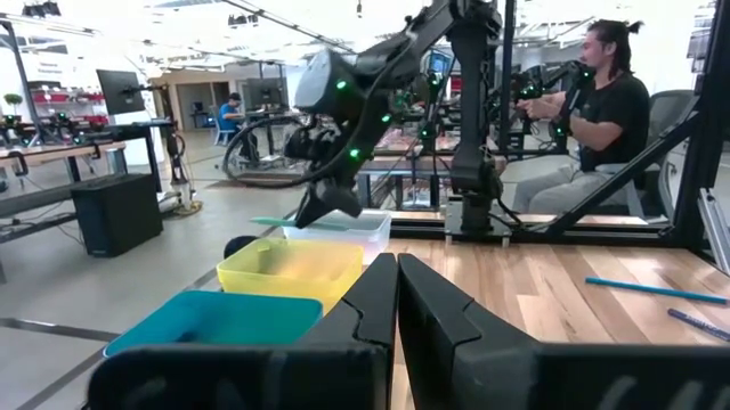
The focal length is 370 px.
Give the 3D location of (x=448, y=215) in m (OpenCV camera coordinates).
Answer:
(0.175, 0.017, 0.796)

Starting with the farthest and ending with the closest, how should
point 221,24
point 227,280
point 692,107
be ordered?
1. point 221,24
2. point 692,107
3. point 227,280

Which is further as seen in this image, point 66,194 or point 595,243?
point 66,194

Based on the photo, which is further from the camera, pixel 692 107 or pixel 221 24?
pixel 221 24

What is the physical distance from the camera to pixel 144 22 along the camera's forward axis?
177.66 inches

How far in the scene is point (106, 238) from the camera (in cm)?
285.8

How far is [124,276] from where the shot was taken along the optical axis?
8.494 ft

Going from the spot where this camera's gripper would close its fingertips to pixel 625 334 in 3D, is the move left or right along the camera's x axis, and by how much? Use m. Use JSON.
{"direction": "right", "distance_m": 0.297}

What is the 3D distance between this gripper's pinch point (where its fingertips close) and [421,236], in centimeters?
65.6

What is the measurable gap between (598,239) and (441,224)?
0.958 feet

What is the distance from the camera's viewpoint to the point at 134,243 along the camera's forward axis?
305.6 cm

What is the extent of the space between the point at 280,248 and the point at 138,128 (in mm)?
3798

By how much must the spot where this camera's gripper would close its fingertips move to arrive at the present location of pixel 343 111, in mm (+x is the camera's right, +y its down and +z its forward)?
(-39, -139, 348)

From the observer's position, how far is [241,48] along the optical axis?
491.5 cm

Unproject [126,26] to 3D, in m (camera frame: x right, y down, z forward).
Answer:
(-2.950, -2.220, 4.465)

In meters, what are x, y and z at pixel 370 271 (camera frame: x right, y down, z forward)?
(0.001, 0.016, 0.090)

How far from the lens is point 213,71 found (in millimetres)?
5015

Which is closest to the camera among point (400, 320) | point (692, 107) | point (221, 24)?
point (400, 320)

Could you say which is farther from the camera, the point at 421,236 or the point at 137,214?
the point at 137,214

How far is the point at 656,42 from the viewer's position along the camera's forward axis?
3.50 meters

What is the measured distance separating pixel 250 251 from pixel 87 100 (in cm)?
446.8

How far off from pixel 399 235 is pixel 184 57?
521.7 centimetres

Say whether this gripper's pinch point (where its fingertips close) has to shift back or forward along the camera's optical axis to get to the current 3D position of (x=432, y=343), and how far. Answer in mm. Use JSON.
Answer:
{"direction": "back", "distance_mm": 41}

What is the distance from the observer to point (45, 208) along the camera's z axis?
11.298ft

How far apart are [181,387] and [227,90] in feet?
18.72

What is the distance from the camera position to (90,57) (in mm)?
4468

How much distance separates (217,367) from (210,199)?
4.74 m
